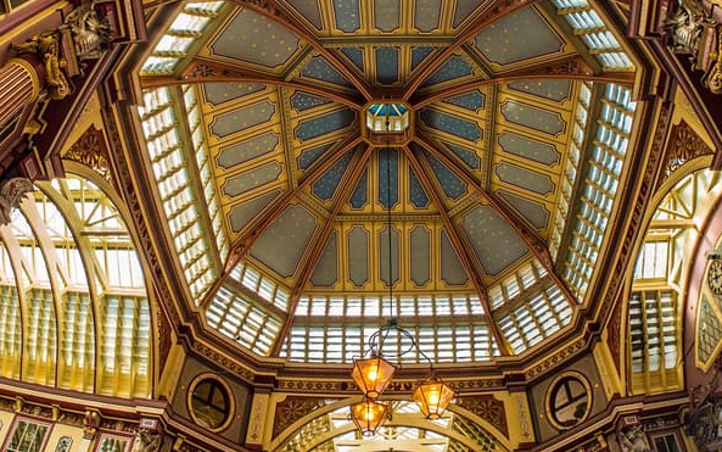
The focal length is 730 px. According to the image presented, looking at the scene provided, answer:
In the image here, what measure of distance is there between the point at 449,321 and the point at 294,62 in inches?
493

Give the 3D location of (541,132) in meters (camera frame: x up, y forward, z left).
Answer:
(3.47, 26.63, -6.66)

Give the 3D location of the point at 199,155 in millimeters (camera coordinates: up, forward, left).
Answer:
(2483, 25629, 5665)

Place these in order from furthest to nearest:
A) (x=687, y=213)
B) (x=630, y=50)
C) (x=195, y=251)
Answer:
(x=195, y=251) → (x=687, y=213) → (x=630, y=50)

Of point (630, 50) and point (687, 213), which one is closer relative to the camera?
point (630, 50)

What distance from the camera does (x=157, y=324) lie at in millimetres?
24162

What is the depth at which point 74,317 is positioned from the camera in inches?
970

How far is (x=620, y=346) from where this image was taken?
79.3 feet

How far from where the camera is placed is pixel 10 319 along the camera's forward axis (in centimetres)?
2471

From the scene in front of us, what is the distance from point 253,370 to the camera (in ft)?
89.6

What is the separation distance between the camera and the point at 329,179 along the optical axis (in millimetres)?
30397

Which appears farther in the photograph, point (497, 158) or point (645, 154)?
point (497, 158)

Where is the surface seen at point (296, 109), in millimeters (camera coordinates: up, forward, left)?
(4478, 27818, 2462)

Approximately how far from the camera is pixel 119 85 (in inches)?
728

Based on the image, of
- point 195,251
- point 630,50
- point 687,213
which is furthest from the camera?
point 195,251

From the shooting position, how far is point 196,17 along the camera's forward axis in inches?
850

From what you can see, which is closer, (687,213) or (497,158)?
(687,213)

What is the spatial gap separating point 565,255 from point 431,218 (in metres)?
6.05

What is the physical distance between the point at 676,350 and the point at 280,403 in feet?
45.8

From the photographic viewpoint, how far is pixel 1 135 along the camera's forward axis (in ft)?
46.2

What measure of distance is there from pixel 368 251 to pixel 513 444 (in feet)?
33.0

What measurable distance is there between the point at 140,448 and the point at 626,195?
54.6 ft

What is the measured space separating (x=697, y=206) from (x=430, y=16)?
10.5 m
